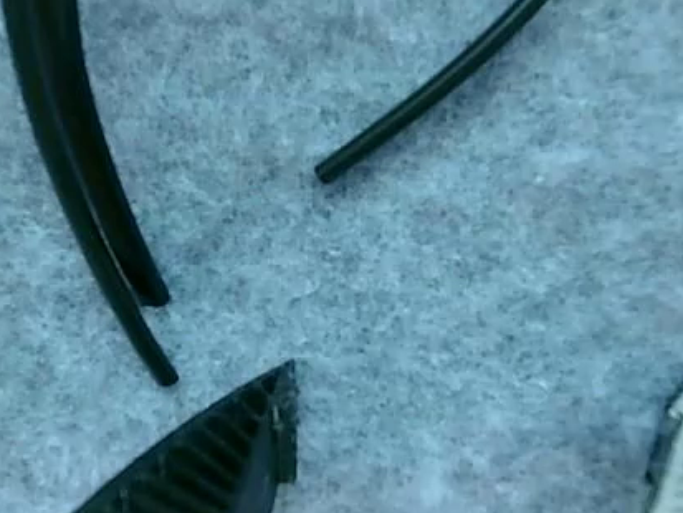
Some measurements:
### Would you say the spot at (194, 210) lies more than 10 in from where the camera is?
nope

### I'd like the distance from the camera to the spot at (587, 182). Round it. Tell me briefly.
Maybe 4 in.

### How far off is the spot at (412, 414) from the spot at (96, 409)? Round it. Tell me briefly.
Somewhere around 2 in.

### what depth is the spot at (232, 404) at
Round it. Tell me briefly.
4 in, roughly.

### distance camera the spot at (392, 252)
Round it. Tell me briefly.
Looks like 5 in.

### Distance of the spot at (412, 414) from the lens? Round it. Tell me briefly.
The camera is 5 in from the spot at (412, 414).

